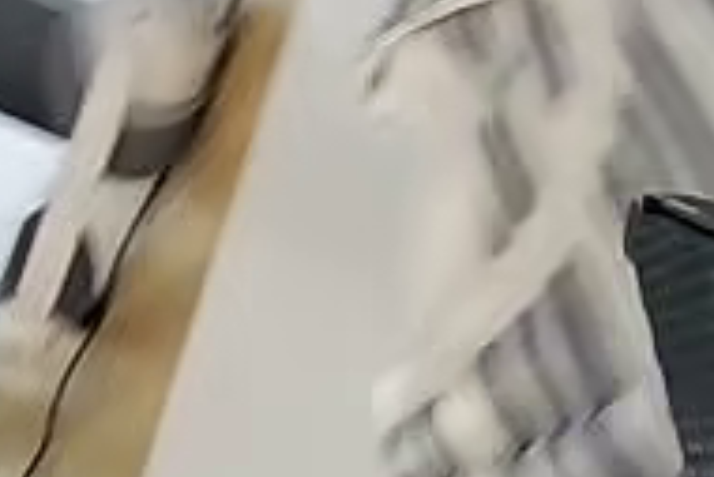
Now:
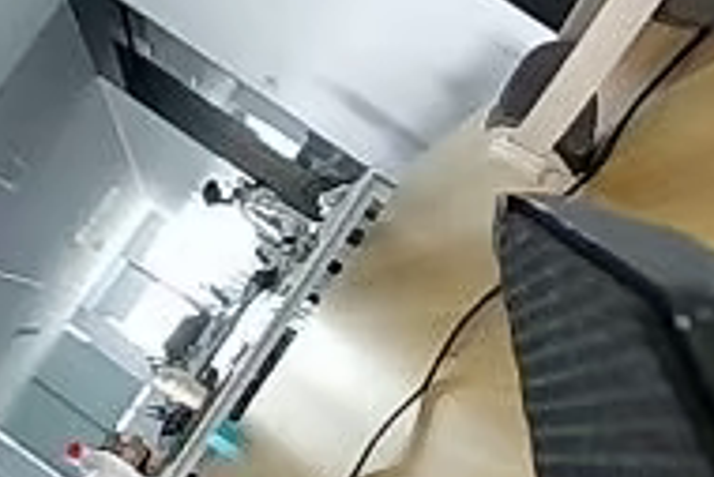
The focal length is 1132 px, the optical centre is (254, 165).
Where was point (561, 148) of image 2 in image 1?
[62, 308]
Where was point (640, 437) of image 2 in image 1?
on the gripper
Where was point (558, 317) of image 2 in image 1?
on the gripper
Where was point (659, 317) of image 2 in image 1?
on the gripper
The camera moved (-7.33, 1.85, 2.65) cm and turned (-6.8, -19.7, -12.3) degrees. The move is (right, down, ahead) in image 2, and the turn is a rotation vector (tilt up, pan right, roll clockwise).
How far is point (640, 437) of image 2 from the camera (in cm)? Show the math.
In image 1: it moves with the camera, so can't triangulate
Depth ≈ 7.3 cm
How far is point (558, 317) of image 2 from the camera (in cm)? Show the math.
In image 1: it moves with the camera, so can't triangulate
Depth ≈ 8.9 cm
